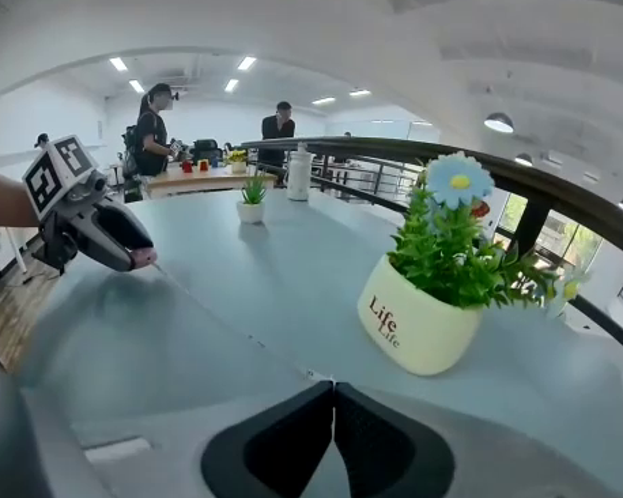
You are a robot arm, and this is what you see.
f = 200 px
What distance separates point (248, 123) from the tape near (212, 314)? -> ~589.9 centimetres
Say the depth of the tape near (212, 314). -> ~20.8 centimetres
Based on this photo, what's the distance between point (362, 283) and point (276, 101)? -> ~608.2 centimetres
What distance separates point (233, 266) from the camera? -> ~30.4 centimetres
Report the depth value at point (206, 178). -> ~121.2 centimetres
Out of point (276, 101) and point (185, 336), which one is the farther away? -> point (276, 101)
Depth to point (453, 134), please. -> ~386.0 centimetres
Estimate depth: point (248, 123). -> ~489.4 centimetres
